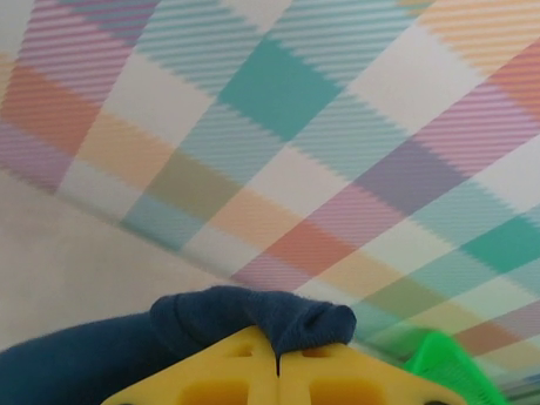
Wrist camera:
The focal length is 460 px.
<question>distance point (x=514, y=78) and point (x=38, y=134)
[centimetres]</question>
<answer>48.4 centimetres</answer>
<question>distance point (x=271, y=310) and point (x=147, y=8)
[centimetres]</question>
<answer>36.3 centimetres</answer>
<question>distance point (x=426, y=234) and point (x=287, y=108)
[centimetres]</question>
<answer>24.7 centimetres</answer>
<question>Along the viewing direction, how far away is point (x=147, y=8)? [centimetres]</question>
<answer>38.2 centimetres</answer>
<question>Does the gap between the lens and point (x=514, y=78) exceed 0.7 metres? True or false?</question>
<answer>False</answer>
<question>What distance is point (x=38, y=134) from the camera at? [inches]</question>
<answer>19.9 inches</answer>
